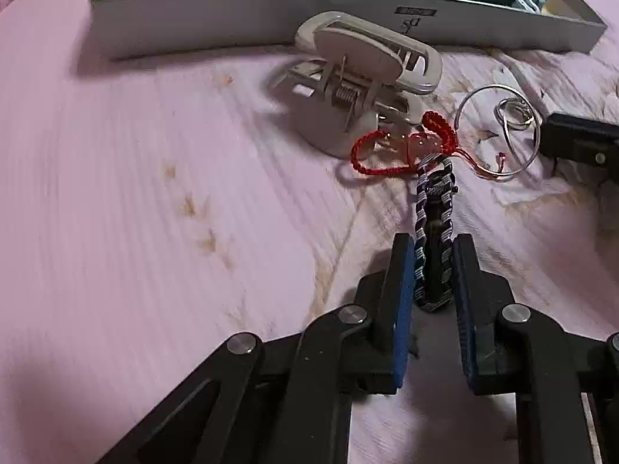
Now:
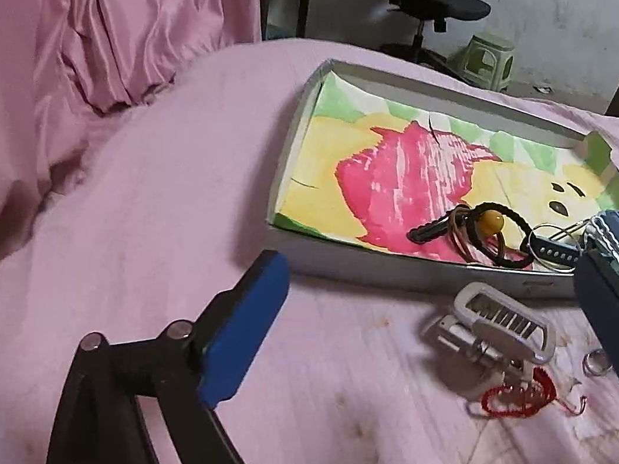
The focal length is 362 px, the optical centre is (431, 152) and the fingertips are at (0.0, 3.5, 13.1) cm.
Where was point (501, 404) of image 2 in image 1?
[381, 161]
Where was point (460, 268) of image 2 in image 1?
out of view
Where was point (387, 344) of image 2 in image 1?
[229, 101]
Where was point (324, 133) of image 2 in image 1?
out of view
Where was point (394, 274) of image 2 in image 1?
[233, 20]
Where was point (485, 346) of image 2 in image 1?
[343, 74]
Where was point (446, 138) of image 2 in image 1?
out of view
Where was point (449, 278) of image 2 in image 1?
[298, 9]
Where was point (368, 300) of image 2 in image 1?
[212, 65]
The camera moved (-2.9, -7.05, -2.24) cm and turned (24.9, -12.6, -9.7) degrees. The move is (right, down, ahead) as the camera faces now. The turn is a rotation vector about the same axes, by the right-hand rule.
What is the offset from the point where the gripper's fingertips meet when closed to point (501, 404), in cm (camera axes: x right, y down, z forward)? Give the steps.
Same point in image 1: (381, 161)
Lens distortion: too large to triangulate
Estimated depth ≈ 14.9 cm
Right of the camera ≈ 3.5 cm
Down from the camera ≈ 12.8 cm
From the fingertips = (right, down, depth) - fingertips = (3.5, 12.8, 14.9) - (0.0, 3.5, 13.1) = (3.5, 9.3, 1.8) cm
Would closing now pinch that exact spot? no
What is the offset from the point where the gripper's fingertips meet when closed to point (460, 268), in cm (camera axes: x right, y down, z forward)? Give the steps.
Same point in image 1: out of view, so can't triangulate
Estimated depth ≈ 19.0 cm
Right of the camera ≈ 1.6 cm
Down from the camera ≈ 6.3 cm
From the fingertips = (right, down, depth) - fingertips = (1.6, 6.3, 19.0) - (0.0, 3.5, 13.1) = (1.6, 2.8, 5.9) cm
Would closing now pinch that exact spot? no
